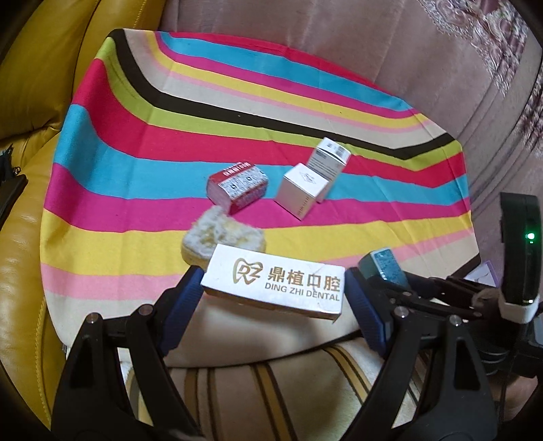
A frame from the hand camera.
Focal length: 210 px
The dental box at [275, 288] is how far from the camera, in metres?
0.103m
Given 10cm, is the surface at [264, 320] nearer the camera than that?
no
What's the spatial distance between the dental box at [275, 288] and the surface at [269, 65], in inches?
19.6in
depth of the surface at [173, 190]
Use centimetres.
20.5cm
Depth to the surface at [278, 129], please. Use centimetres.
35.2cm
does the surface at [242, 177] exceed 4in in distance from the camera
yes
